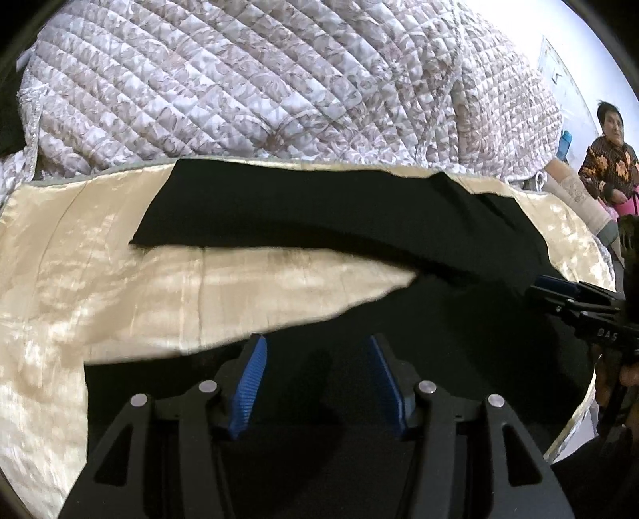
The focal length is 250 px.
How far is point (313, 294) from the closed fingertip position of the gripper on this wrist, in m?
0.061

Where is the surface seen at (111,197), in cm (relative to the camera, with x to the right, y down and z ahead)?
(-26.4, -9.9, 22.4)

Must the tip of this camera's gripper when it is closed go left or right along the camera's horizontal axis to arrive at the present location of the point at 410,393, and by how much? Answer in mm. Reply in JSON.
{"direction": "right", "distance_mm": 33}

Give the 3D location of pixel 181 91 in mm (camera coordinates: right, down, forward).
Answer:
(-197, -268, 245)

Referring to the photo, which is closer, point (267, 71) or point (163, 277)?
point (163, 277)

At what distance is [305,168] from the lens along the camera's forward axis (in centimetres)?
31.9

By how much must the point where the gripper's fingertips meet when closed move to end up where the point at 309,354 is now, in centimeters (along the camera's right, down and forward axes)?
(-0.4, 1.7, 2.1)

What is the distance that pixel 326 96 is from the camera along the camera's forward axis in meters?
0.296

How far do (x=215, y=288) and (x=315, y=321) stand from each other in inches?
3.10

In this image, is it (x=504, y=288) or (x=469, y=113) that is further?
(x=469, y=113)

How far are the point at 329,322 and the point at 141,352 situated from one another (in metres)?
0.137

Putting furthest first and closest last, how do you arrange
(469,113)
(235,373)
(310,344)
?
(469,113)
(310,344)
(235,373)

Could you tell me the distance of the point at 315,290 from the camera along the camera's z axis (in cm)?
19.2

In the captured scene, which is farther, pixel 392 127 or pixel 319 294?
pixel 392 127

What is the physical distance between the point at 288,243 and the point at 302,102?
0.788 ft

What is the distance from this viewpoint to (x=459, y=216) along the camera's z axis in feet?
0.907

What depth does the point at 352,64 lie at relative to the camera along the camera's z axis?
260 mm

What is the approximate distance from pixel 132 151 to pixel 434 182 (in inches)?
18.52

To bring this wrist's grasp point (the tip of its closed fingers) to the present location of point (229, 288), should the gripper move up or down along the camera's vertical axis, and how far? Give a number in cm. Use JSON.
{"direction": "up", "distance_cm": 2.3}

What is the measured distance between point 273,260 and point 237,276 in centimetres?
3.4

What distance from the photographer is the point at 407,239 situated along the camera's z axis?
0.698 feet

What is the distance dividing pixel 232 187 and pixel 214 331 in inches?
6.38

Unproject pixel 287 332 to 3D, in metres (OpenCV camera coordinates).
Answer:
(-0.019, 0.039, 0.159)

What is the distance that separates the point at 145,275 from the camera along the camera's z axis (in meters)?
0.172

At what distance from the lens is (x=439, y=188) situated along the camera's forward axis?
31.3 cm

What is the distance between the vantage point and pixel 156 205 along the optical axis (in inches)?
8.93

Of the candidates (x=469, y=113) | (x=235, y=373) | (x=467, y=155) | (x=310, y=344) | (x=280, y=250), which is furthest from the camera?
(x=467, y=155)
